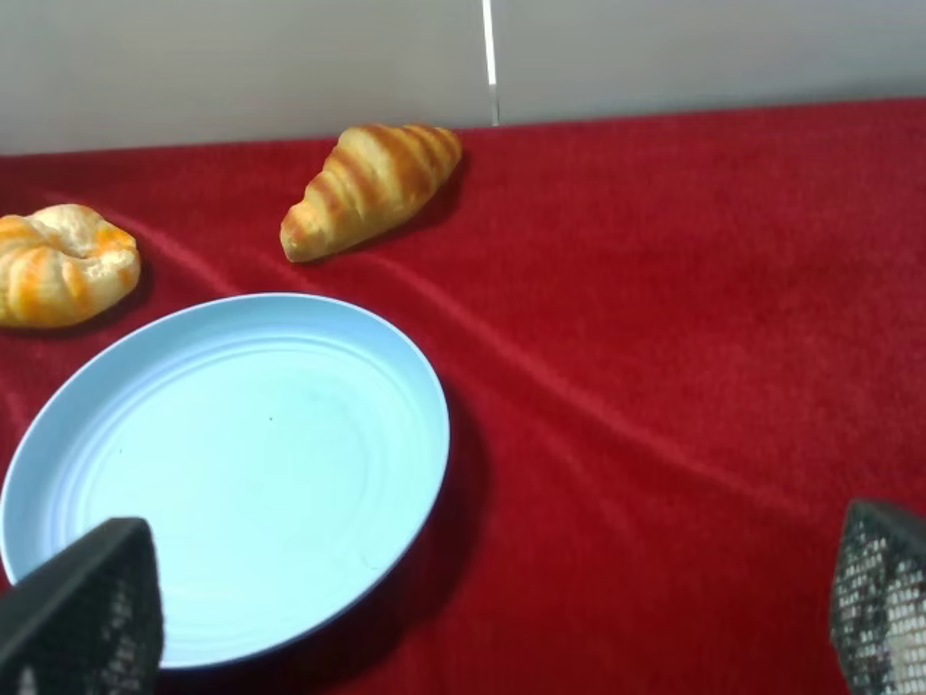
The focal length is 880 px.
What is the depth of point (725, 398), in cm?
47.9
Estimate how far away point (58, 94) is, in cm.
69.1
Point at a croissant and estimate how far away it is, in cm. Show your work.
Position in the image: (381, 174)
Opposite edges: (340, 134), (388, 229)
Span in pixels = sqrt((388 - 340)^2 + (229 - 134)^2) = 106 px
True span: about 7.2 cm
Depth = focal length * true span / span in pixels = 880 * 7.2 / 106 = 59.8 cm
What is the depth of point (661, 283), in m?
0.543
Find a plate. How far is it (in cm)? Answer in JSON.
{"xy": [271, 427], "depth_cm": 48.7}
